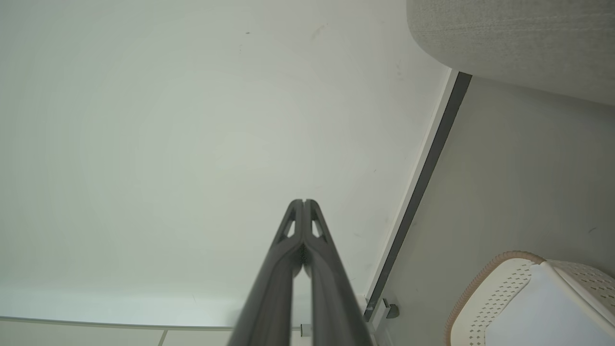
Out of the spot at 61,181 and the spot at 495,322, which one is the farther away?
The spot at 61,181.
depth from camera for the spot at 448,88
Approx. 62.6 cm.
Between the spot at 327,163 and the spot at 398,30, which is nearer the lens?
The spot at 398,30.
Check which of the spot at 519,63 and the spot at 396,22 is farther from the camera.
The spot at 396,22.
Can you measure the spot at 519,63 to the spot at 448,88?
Approx. 48.3 cm.
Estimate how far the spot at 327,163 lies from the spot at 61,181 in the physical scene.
Approx. 83.5 cm.
